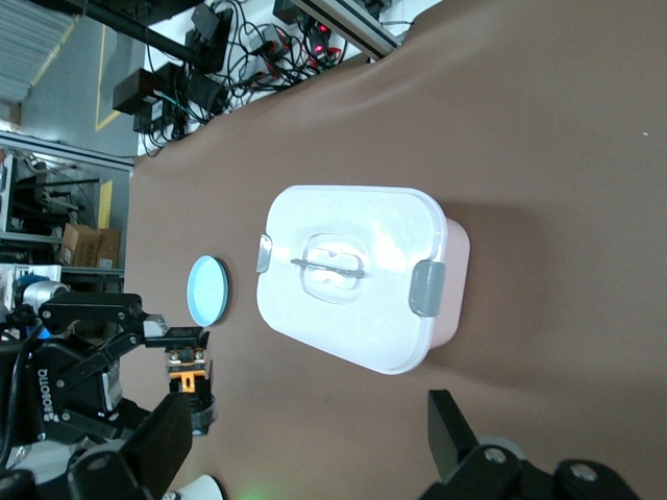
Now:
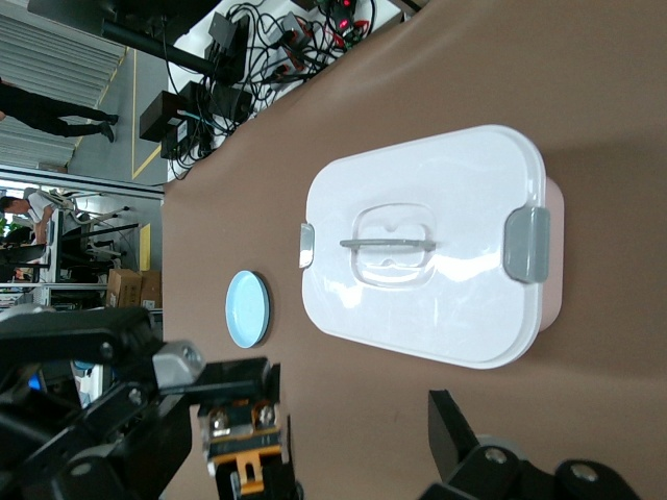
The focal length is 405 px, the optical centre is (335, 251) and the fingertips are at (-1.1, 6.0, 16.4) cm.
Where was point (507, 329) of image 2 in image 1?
[405, 349]
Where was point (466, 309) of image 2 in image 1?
[379, 329]
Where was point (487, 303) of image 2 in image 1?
[394, 327]
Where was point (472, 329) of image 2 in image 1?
[382, 345]
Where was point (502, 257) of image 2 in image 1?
[409, 294]
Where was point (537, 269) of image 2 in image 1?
[430, 307]
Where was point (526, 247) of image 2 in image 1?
[425, 290]
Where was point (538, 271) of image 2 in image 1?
[431, 309]
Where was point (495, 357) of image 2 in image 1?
[395, 367]
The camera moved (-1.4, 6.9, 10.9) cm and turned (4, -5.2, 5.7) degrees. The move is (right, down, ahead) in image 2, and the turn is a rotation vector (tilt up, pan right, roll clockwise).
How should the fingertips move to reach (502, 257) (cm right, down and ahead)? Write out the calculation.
Match in image 1: (409, 294)
Lens distortion: small
With the camera's turn undone = (409, 294) rotated by (-4, 5.2, -5.7) degrees = (454, 314)
Disparity in y = 314 - 257 = 57 px
Pixels from centre = 314 - 251 = 63 px
Depth = (focal length * move down - pixels from centre * move ahead) / disparity = (405 * 6.9 - 63 * 10.9) / 57 = (2794.5 - 686.7) / 57 = 2107.8 / 57 = 37.0 cm
Right of the camera = (x - centre x) * depth / focal length = (502 - 335) * 37.0 / 405 = 15.3 cm
Down from the camera = (y - centre y) * depth / focal length = (257 - 251) * 37.0 / 405 = 0.5 cm
From the fingertips = (right, down, depth) - fingertips = (15.3, 0.5, 37.0) - (-1.1, 6.0, 16.4) = (16.4, -5.5, 20.6) cm
Would closing now pinch that exact spot? no
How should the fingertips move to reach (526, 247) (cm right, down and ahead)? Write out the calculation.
Match in image 1: (425, 290)
Lens distortion: small
With the camera's turn undone = (425, 290) rotated by (-4, 5.2, -5.7) degrees = (470, 309)
Disparity in y = 309 - 247 = 62 px
Pixels from centre = 309 - 251 = 58 px
Depth = (focal length * move down - pixels from centre * move ahead) / disparity = (405 * 6.9 - 58 * 10.9) / 62 = (2794.5 - 632.2) / 62 = 2162.3 / 62 = 34.9 cm
Right of the camera = (x - centre x) * depth / focal length = (526 - 335) * 34.9 / 405 = 16.5 cm
Down from the camera = (y - centre y) * depth / focal length = (247 - 251) * 34.9 / 405 = -0.3 cm
From the fingertips = (right, down, depth) - fingertips = (16.5, -0.3, 34.9) - (-1.1, 6.0, 16.4) = (17.6, -6.3, 18.5) cm
Would closing now pinch that exact spot? no
